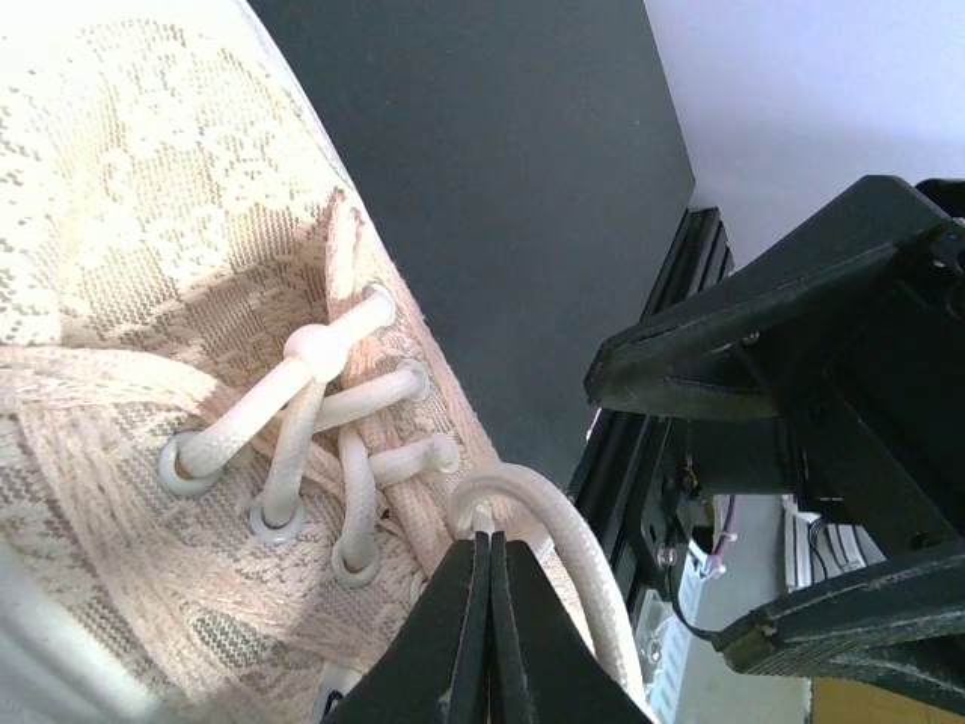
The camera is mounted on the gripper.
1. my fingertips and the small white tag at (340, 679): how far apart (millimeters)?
27 millimeters
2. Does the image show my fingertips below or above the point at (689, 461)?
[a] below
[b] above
[a] below
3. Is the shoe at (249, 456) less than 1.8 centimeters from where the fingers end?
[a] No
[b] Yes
[a] No
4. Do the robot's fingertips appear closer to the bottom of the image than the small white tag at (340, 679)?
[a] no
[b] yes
[a] no
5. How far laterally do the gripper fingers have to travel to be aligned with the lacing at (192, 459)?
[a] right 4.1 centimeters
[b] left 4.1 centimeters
[b] left 4.1 centimeters
